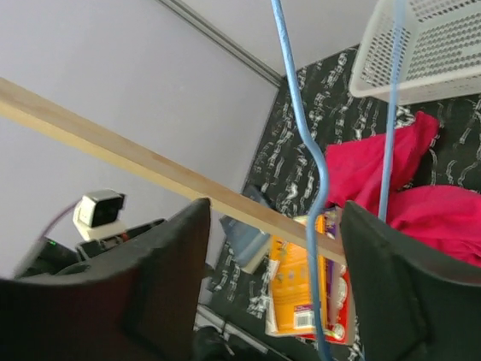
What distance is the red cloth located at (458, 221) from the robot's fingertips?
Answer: approx 358 mm
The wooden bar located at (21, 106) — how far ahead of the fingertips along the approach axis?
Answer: About 90 mm along the axis.
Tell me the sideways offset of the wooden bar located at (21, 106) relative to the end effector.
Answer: It comes to 167 mm to the left.
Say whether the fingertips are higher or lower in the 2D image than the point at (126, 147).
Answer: The fingertips are lower in the 2D image.
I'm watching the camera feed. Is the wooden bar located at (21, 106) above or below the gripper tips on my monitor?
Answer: The wooden bar located at (21, 106) appears above the gripper tips in the frame.
